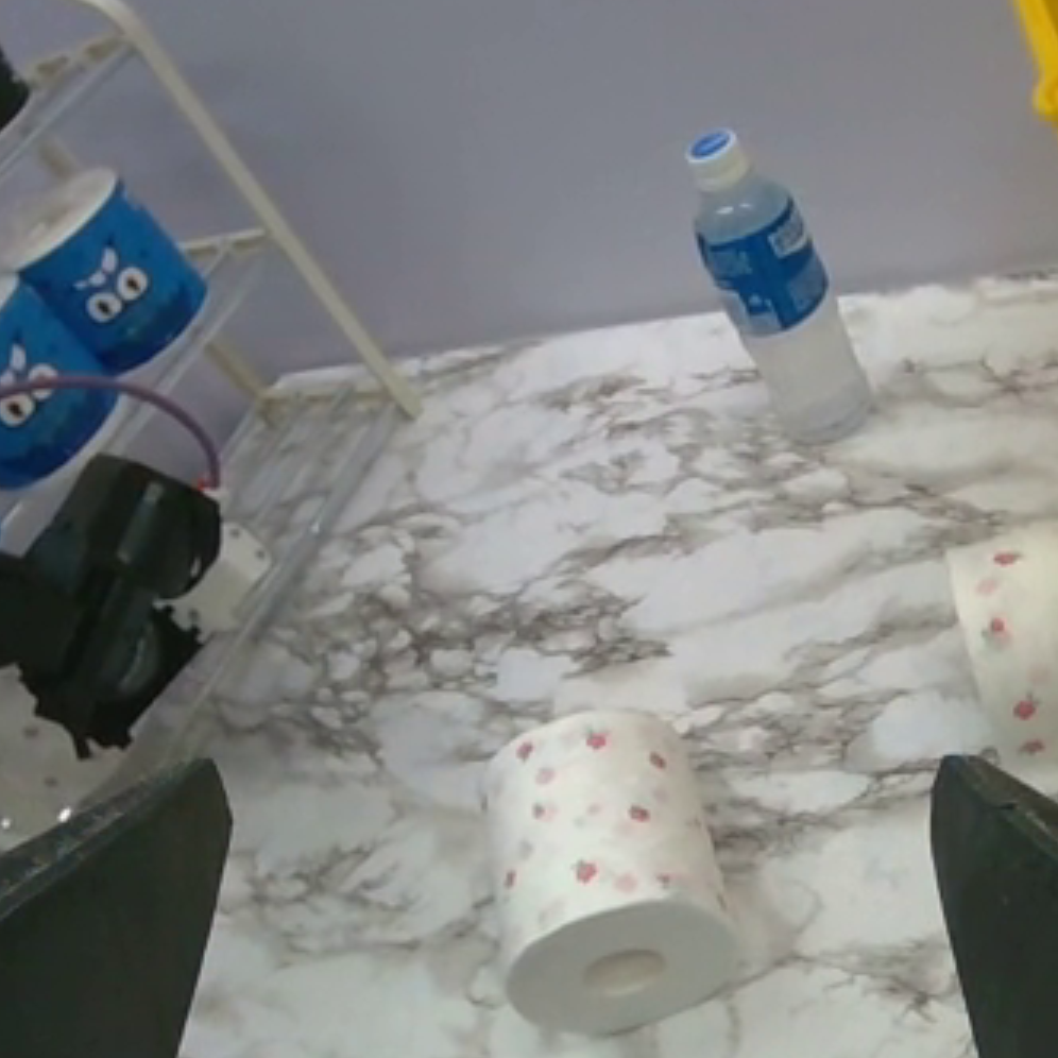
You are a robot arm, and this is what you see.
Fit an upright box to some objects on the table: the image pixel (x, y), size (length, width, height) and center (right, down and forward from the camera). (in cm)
- paper towel roll: [610, 884], [11.3, 10.4, 10.4], [4.3, 16.8, 59.2] cm

